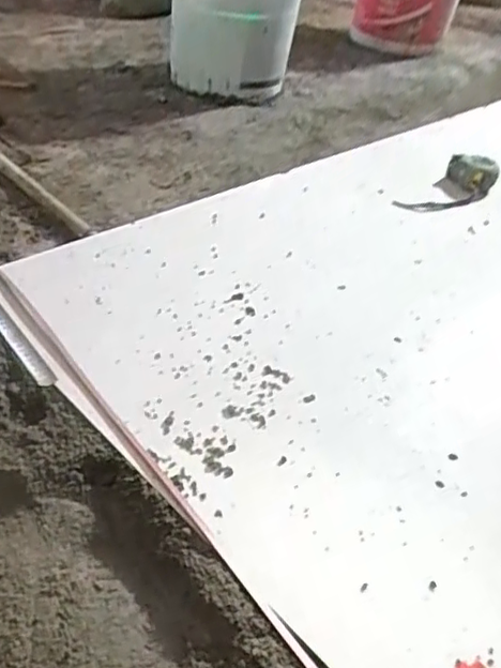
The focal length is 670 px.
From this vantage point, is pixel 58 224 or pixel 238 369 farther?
pixel 58 224

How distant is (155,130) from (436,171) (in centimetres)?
56.4

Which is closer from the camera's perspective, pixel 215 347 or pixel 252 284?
pixel 215 347

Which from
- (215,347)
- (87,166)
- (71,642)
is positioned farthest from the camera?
(87,166)

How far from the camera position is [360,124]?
5.699 ft

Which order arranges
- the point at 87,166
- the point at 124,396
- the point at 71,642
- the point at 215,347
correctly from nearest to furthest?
the point at 71,642
the point at 124,396
the point at 215,347
the point at 87,166

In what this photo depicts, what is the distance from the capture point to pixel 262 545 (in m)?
0.60

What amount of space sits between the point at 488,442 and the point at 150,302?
1.443 feet

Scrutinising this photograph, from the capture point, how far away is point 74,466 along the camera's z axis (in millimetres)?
650

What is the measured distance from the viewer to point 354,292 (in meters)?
0.98

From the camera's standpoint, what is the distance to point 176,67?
70.78 inches

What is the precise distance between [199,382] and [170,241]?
11.78 inches

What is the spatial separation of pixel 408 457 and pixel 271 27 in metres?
1.32

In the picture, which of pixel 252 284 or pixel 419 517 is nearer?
pixel 419 517

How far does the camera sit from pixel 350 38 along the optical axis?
2.32m

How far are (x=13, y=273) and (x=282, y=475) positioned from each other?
1.510 ft

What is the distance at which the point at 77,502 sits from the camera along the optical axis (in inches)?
25.11

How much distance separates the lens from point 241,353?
825 millimetres

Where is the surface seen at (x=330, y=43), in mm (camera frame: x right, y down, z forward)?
(258, -974, 2525)

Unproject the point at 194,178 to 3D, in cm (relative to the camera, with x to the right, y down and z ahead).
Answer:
(-11.1, -29.1, 133.6)

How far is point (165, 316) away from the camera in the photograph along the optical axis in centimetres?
86.1

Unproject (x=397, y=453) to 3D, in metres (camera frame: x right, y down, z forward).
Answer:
(0.157, 0.130, 0.729)

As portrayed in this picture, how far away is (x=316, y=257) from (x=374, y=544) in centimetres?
51.6
